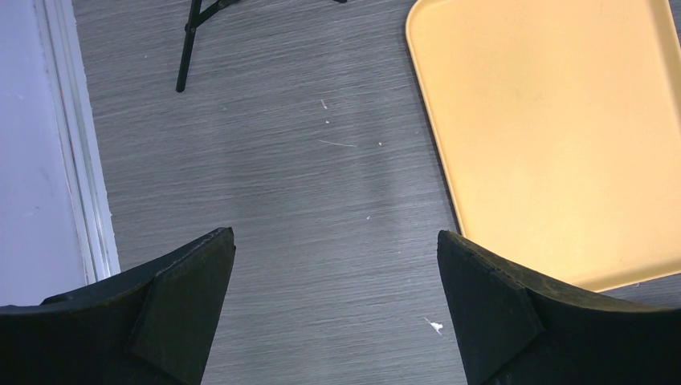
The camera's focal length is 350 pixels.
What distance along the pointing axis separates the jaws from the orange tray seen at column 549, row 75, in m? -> Along where the gripper points, the separation between its tips and the orange tray seen at column 549, row 75 is 0.208m.
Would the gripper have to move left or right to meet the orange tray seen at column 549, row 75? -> For alignment with the orange tray seen at column 549, row 75, the direction of travel is right.
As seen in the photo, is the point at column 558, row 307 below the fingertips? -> Yes.
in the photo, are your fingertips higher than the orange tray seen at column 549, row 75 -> No.
